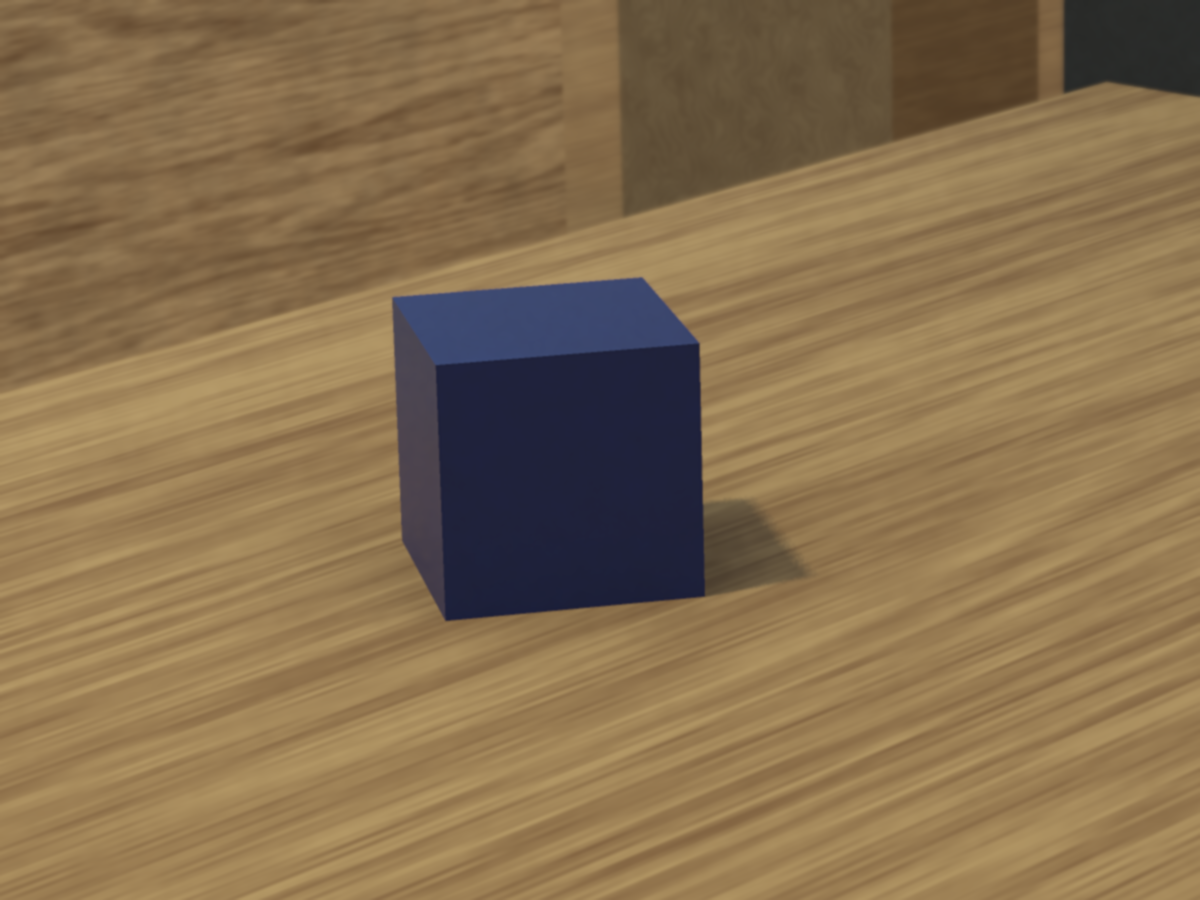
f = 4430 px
**Question:** Quick one: depth of the spot at [424, 296]?
(1) 0.658 m (2) 1.469 m (3) 0.983 m (4) 2.196 m
**Answer:** 1

**Question:** Work out which of the spot at [1142, 315] and the block seen at [549, 447] is closer to the camera.
(1) the block seen at [549, 447] (2) the spot at [1142, 315]
**Answer:** 1

**Question:** If you measured straight from the block seen at [549, 447] to the spot at [446, 472] with a ruler, what would you get (m)?
**Answer:** 0.015 m

**Question:** How far does the spot at [590, 346] lie from the point of view of this shot?
(1) 0.220 m (2) 0.372 m (3) 0.130 m (4) 0.629 m
**Answer:** 4

**Question:** For the log: distance between the spot at [618, 502] and the spot at [424, 296]?
(1) 0.130 m (2) 0.029 m (3) 0.048 m (4) 0.079 m
**Answer:** 3

**Question:** How far from the spot at [671, 562] is the spot at [1142, 315]?
(1) 0.169 m (2) 0.018 m (3) 0.039 m (4) 0.081 m
**Answer:** 1

**Question:** Is the spot at [618, 502] less than 0.28 m from the camera?
(1) No (2) Yes
**Answer:** 1

